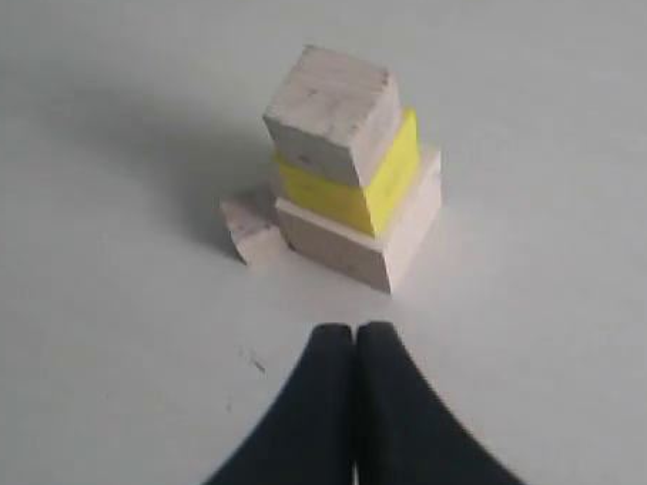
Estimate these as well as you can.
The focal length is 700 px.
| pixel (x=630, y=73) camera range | 54cm |
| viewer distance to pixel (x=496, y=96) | 55cm |
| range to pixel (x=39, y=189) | 59cm |
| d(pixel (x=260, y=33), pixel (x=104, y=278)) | 25cm |
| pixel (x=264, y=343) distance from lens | 50cm |
